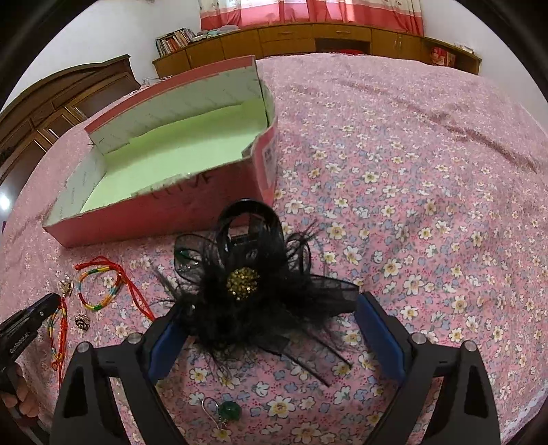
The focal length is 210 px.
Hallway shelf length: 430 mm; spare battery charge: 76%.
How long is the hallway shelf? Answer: 430 mm
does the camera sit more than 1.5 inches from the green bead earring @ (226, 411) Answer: yes
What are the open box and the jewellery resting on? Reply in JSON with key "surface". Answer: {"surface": "floral fabric"}
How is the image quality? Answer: The image is fairly sharp and clearly lit, with some wide-angle distortion.
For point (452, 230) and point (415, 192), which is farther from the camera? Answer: point (415, 192)
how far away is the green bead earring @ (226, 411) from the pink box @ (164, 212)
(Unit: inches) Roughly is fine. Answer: 5 inches
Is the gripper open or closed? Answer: Open, fingers apart
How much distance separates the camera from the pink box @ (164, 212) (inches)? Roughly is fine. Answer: 5 inches
